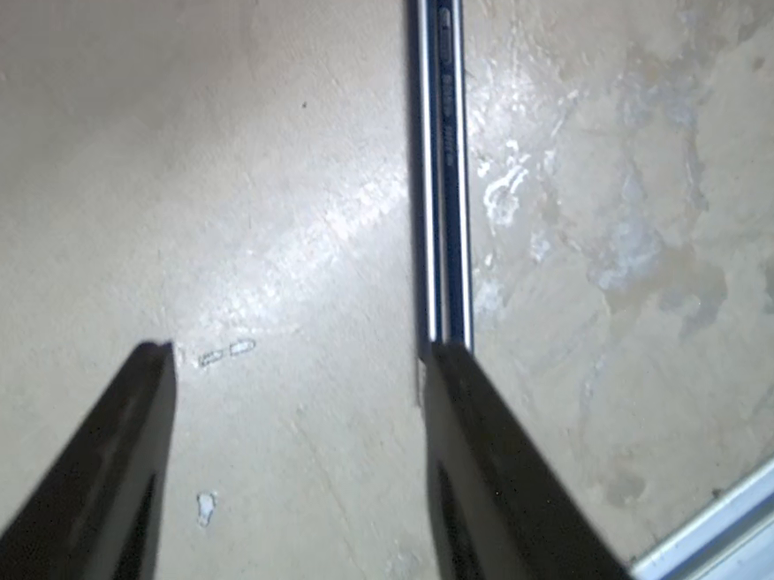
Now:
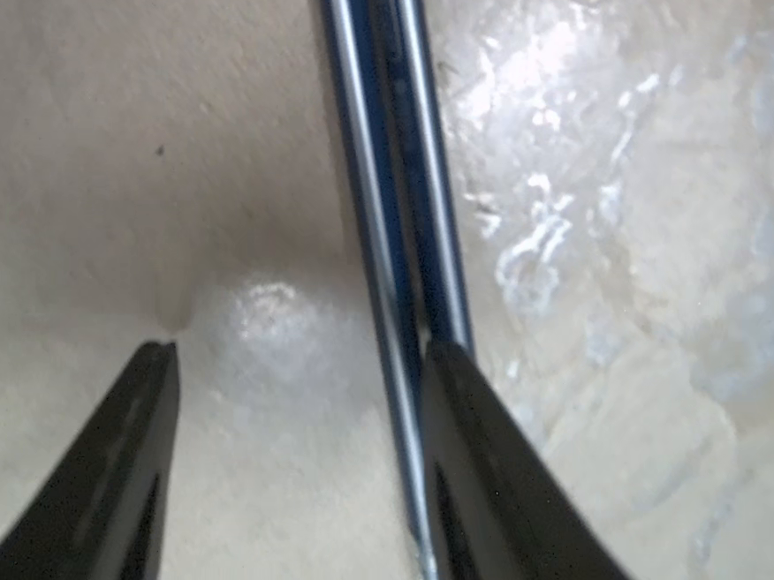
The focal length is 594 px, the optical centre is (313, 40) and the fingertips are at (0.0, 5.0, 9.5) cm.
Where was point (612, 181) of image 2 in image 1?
[551, 148]
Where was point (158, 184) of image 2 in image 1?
[300, 124]
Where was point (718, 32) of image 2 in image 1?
[609, 70]
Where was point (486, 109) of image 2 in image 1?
[488, 99]
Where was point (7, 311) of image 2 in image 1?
[192, 198]
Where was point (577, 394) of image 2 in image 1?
[523, 279]
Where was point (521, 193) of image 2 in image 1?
[502, 150]
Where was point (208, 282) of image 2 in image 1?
[318, 189]
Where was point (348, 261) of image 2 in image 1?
[403, 184]
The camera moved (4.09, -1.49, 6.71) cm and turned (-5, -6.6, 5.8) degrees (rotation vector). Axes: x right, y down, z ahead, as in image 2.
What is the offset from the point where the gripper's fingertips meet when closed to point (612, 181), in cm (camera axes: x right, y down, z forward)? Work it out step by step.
Same point in image 1: (551, 148)
Lens distortion: small
With the camera's turn undone = (551, 148) rotated by (5, 6.6, -5.8) degrees = (639, 71)
Shift in y = 71 - 181 = -110 px
Pixels from centre = 71 - 40 = 31 px
Depth = (focal length × move down - pixels from centre × move ahead) / shift = (594 × (-1.49) - 31 × 6.71) / (-110) = (-885.06 - 208.01) / (-110) = -1093.07 / (-110) = 9.9 cm
Right of the camera ≈ 5.0 cm
Down from the camera ≈ 2.2 cm
From the fingertips = (right, down, depth) - fingertips = (5.0, 2.2, 9.9) - (0.0, 5.0, 9.5) = (5.0, -2.8, 0.4) cm
Between the fingers? no
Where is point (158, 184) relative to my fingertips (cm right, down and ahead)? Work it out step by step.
Same point in image 1: (300, 124)
Lens distortion: small
With the camera's turn undone = (300, 124) rotated by (5, 6.6, -5.8) degrees = (374, 69)
Shift in x = 374 - 158 = 216 px
Pixels from centre = 374 - 313 = 61 px
Depth = (focal length × move right - pixels from centre × move ahead) / shift = (594 × 4.09 - 61 × 6.71) / 216 = (2429.46 - 409.31) / 216 = 2020.15 / 216 = 9.4 cm
Right of the camera ≈ -2.4 cm
Down from the camera ≈ 2.1 cm
From the fingertips = (right, down, depth) - fingertips = (-2.4, 2.1, 9.4) - (0.0, 5.0, 9.5) = (-2.4, -2.9, -0.1) cm
Between the fingers? no
